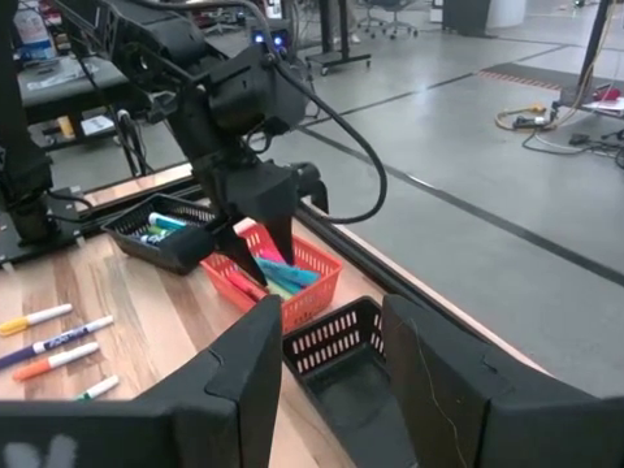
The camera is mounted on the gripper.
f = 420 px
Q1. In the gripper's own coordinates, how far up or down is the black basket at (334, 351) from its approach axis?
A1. The gripper should go 20.4 centimeters down.

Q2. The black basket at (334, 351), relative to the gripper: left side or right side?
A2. Right.

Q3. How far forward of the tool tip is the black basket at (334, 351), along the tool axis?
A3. 26.2 centimeters along the approach axis.

